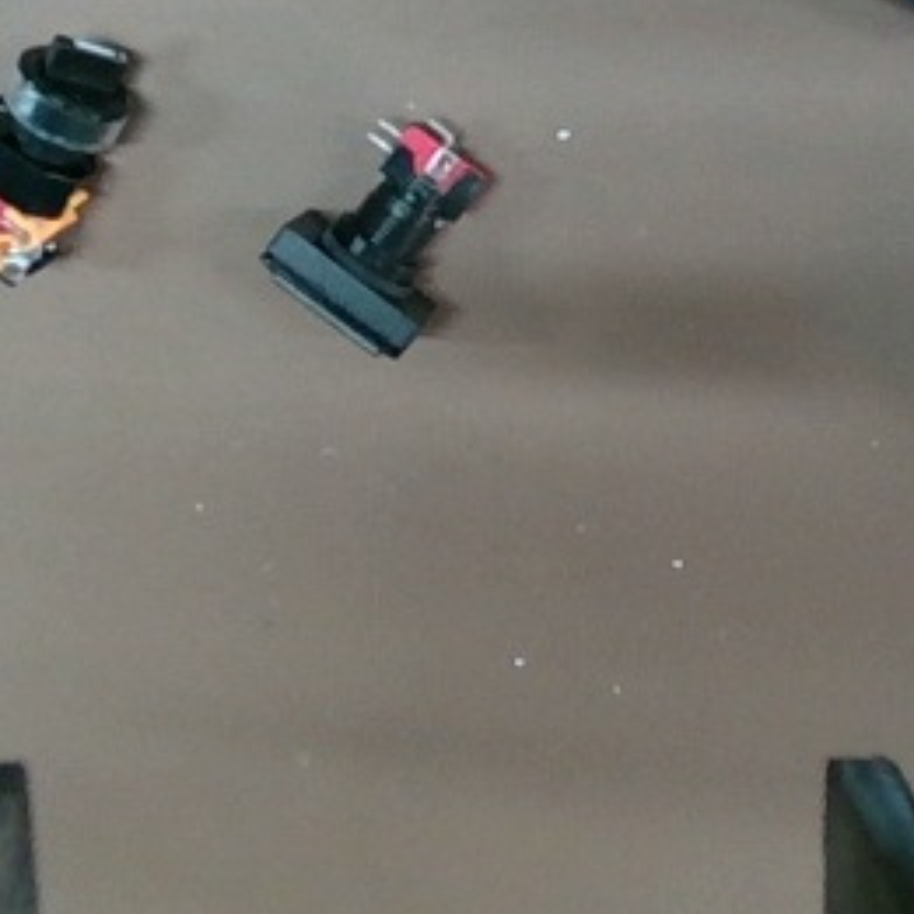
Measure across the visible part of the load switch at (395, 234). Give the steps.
Real span: about 6.3 cm
Opposite edges: (320, 313), (468, 159)
Apparent span = sqrt((468 - 320)^2 + (313 - 159)^2) = 214 px
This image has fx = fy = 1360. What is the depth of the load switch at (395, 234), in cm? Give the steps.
Depth = focal length * real span / apparent span = 1360 * 6.3 / 214 = 40.0 cm
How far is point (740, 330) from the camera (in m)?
0.413
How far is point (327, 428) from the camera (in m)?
0.447
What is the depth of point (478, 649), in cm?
46.5
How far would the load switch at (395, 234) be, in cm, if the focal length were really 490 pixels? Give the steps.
Depth = focal length * real span / apparent span = 490 * 6.3 / 214 = 14.4 cm
